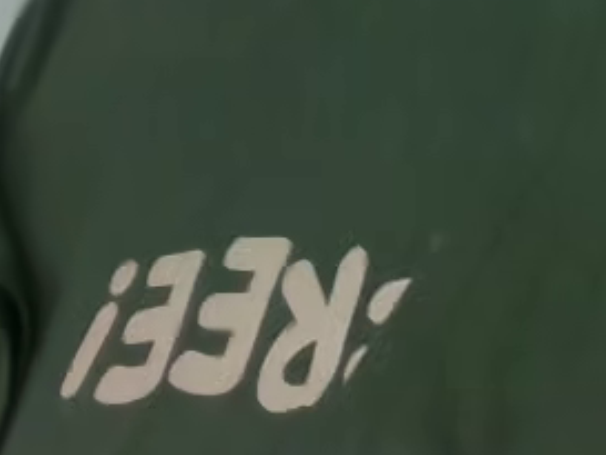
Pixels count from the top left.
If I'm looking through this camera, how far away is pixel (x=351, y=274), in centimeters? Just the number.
39.7

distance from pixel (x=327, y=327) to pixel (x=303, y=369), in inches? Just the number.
0.5

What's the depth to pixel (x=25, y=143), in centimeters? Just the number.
60.8

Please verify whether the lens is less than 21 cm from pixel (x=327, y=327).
Nope.

